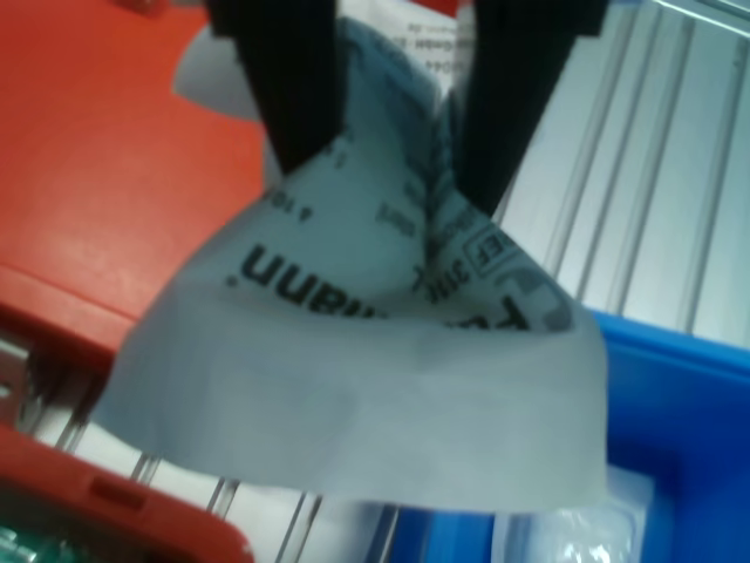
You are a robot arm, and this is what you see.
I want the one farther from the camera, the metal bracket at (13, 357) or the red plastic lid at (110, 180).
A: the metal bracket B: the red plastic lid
B
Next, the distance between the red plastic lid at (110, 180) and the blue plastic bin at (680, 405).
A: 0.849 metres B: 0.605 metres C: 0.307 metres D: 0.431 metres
C
